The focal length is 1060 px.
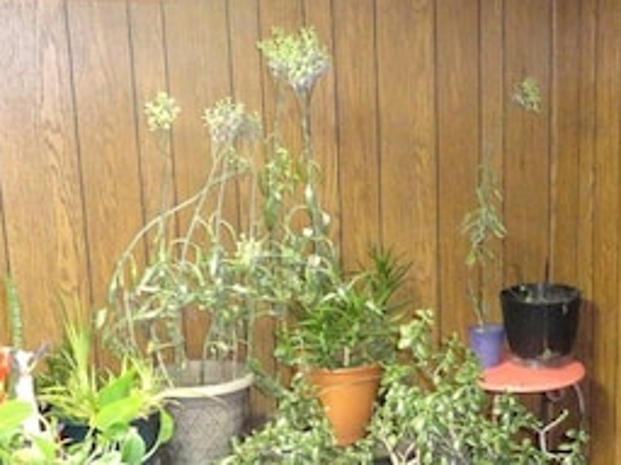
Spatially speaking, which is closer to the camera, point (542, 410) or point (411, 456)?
point (411, 456)

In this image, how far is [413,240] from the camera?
3.78m

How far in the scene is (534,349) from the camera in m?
3.52

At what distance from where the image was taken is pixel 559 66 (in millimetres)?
3857

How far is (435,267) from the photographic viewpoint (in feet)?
12.5

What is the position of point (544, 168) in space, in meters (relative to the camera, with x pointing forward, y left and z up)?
(3.92, -0.88, 0.25)

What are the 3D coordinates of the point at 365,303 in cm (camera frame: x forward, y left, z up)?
(316, -16, -21)

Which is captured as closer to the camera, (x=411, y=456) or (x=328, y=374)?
(x=411, y=456)

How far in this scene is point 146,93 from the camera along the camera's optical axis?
340 centimetres

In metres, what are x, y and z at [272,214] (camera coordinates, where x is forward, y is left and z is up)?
(3.26, 0.11, 0.05)

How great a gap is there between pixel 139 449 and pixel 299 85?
5.40ft

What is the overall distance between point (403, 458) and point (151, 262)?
1323 millimetres

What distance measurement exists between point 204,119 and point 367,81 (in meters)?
0.58

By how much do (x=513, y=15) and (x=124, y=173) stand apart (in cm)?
148

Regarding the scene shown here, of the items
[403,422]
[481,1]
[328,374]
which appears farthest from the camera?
[481,1]

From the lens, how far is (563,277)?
3.92m

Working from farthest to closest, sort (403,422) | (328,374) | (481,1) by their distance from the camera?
(481,1) > (328,374) > (403,422)

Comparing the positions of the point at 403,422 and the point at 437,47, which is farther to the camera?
the point at 437,47

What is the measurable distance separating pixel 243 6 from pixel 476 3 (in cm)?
85

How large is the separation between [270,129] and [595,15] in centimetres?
120

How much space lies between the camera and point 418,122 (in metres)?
3.74

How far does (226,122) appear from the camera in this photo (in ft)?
10.6

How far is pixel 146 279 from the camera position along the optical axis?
121 inches
